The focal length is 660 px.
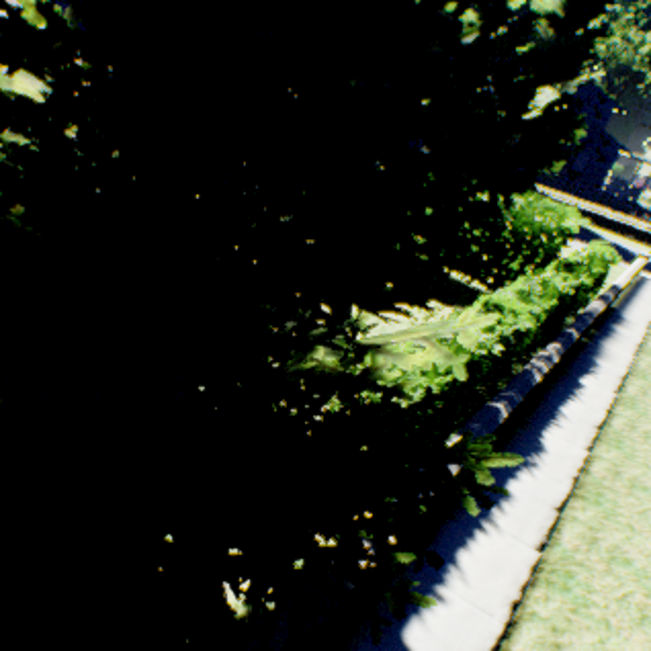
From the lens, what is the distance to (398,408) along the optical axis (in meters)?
4.44

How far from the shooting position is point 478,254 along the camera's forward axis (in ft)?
10.8

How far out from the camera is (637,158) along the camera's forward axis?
70766mm

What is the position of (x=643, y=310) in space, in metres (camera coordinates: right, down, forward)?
(11.15, -0.28, 25.50)

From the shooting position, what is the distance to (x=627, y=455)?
12476 mm

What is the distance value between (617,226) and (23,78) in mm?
47404

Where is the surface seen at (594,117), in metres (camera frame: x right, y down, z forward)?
(26.79, -20.45, 74.94)

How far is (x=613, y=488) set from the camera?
11.0 metres

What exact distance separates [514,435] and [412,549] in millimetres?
4651

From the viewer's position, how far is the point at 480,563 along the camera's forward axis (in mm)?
7877

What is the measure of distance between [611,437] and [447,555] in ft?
21.5

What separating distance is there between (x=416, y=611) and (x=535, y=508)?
3490mm

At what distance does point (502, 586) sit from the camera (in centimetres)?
762

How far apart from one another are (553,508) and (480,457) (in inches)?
236

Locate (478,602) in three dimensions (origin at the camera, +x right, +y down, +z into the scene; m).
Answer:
(1.65, 3.11, 7.20)

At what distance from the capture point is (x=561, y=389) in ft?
48.1

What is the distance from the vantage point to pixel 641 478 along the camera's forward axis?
11.8 meters
